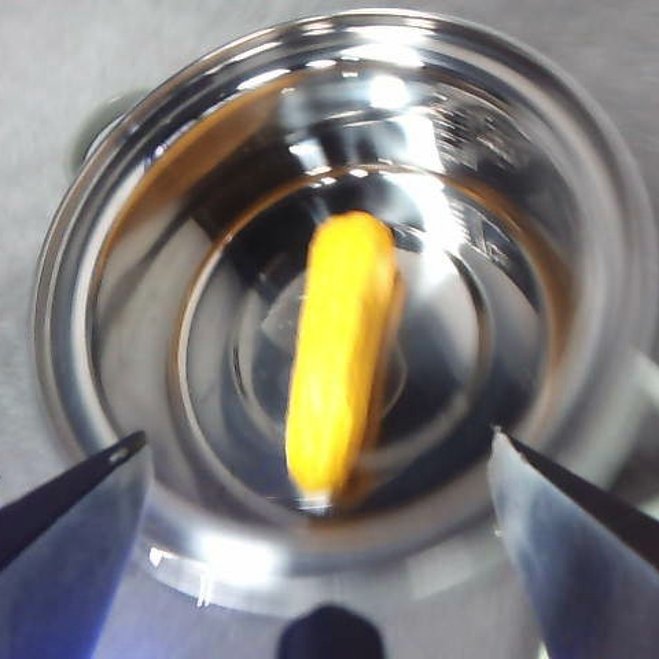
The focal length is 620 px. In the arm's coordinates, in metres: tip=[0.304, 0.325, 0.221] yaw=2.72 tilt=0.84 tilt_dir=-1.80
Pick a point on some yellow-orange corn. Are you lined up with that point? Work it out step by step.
Yellow-orange corn: at (343, 350)
Spot straight below the gripper: (369, 509)
Gap right in the picture ≈ -0.014 m
Gap up in the picture ≈ 0.072 m
Picture right, in the arm's axes = (cos(yaw), sin(yaw)) = (cos(2.72), sin(2.72)) = (-0.912, 0.409)
Picture up, in the arm's axes = (-sin(yaw), cos(yaw)) = (-0.409, -0.912)
Move = gap right · picture right + gap up · picture up = -0.014 · (-0.912, 0.409) + 0.072 · (-0.409, -0.912) = (-0.017, -0.071) m
New position = tip + move = (0.304, 0.325) + (-0.017, -0.071) = (0.287, 0.254) m
Length of the move = √((-0.017)² + (-0.071)²) = 0.073 m
Lined up (within 0.02 m)? 0.073 ≥ 0.02, so no
